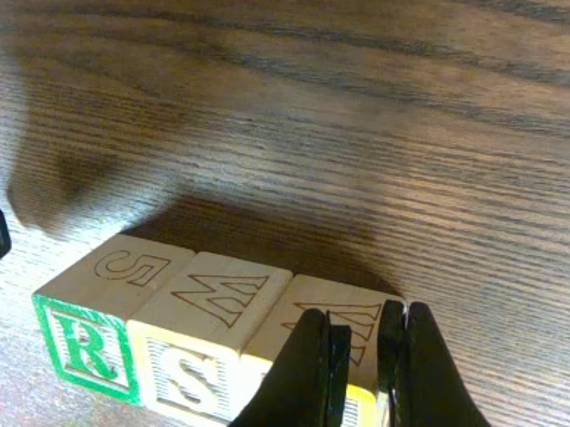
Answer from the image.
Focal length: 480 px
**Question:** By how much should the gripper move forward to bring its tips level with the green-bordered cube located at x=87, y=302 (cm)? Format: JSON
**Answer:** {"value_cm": 2.0}

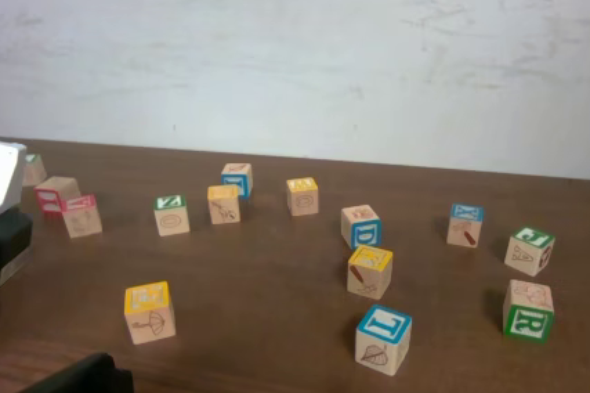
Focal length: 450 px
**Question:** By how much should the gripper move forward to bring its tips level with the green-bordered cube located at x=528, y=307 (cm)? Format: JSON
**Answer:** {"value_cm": 20.4}

